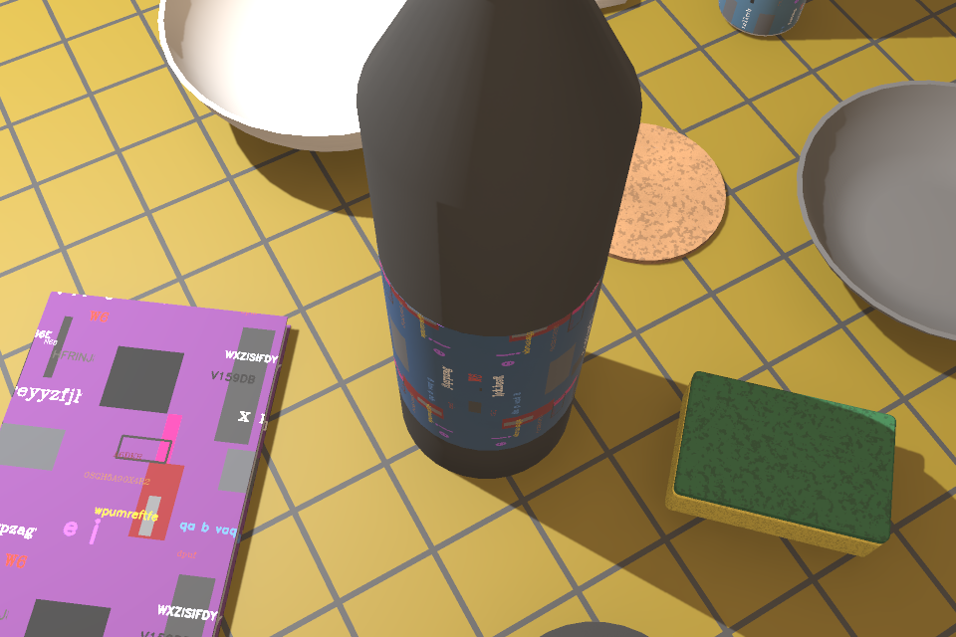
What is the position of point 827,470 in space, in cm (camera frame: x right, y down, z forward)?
(16.4, 7.1, 45.6)

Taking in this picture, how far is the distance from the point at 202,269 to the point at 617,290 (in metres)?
0.230

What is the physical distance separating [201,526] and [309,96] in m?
0.271

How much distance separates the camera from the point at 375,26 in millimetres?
619

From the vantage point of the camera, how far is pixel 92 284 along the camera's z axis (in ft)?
1.753

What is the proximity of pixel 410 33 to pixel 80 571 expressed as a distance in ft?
1.031

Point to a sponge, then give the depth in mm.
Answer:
(784, 464), 457 mm

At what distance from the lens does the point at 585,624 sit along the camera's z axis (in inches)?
16.84

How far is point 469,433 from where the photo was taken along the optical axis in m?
0.432

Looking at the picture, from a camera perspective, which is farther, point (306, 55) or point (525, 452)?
point (306, 55)

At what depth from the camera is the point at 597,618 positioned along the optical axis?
0.452 m

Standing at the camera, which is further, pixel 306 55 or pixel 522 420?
pixel 306 55

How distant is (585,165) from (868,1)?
45.9 centimetres

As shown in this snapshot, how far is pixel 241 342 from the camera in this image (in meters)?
0.506

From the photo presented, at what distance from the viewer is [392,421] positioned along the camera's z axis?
49.8 cm

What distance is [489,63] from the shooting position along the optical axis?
0.255m

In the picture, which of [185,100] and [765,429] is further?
[185,100]

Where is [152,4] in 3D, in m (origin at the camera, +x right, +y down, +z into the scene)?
(-0.212, -0.205, 0.634)
